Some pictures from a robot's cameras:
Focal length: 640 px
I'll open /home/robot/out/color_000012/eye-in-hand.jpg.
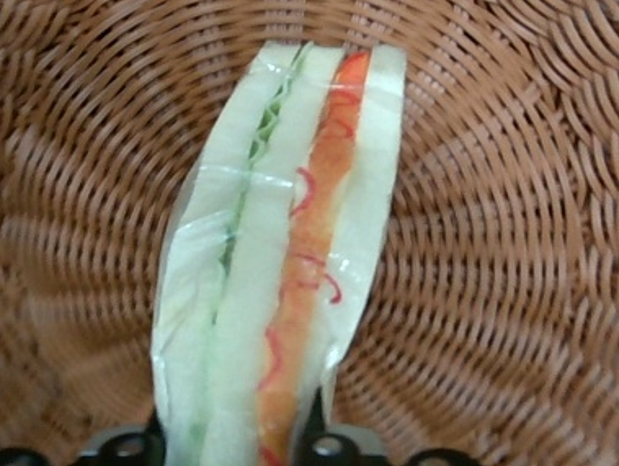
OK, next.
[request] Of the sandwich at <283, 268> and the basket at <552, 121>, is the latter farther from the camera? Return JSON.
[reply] {"answer": true}
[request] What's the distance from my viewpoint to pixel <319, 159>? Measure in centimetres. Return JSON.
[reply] {"answer_cm": 16.2}
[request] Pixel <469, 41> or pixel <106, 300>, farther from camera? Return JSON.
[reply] {"answer": "pixel <106, 300>"}
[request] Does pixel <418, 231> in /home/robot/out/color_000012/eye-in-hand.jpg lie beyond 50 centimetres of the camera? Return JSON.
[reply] {"answer": false}
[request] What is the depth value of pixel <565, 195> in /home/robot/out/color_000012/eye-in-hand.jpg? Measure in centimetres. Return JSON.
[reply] {"answer_cm": 22.3}
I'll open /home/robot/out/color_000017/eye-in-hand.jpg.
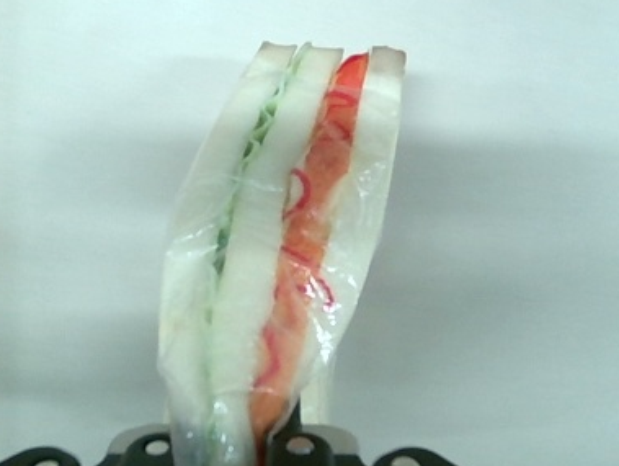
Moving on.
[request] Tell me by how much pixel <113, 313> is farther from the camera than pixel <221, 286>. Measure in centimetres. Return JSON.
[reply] {"answer_cm": 12.4}
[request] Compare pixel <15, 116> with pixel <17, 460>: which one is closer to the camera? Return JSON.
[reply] {"answer": "pixel <17, 460>"}
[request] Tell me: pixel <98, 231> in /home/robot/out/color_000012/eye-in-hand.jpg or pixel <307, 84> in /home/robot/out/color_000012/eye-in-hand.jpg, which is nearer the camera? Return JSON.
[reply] {"answer": "pixel <307, 84> in /home/robot/out/color_000012/eye-in-hand.jpg"}
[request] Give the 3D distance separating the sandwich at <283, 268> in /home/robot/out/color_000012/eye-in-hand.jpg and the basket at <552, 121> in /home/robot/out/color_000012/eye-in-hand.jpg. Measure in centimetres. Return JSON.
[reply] {"answer_cm": 12.2}
